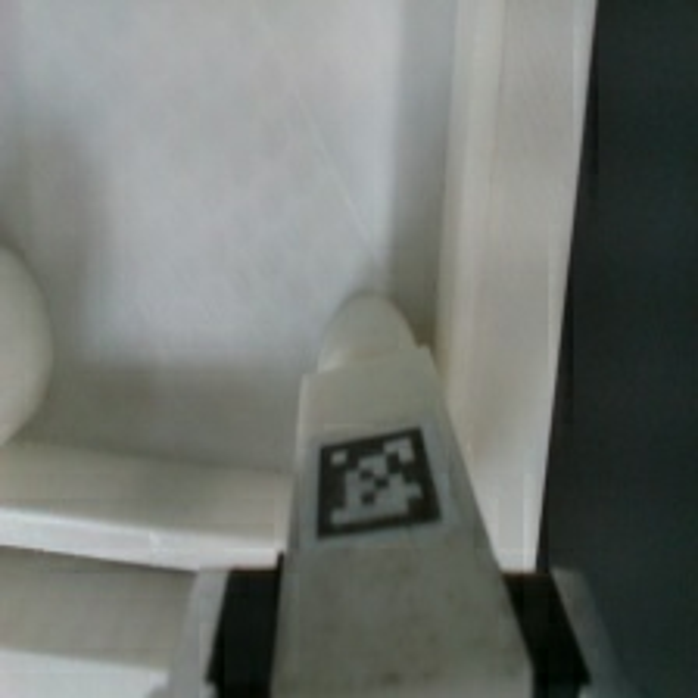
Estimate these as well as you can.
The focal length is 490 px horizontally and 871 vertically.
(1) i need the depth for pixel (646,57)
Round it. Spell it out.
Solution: Fourteen centimetres.
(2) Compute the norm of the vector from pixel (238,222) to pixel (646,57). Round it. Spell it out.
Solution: Twelve centimetres.
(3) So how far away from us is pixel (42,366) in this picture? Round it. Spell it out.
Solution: Fifteen centimetres.
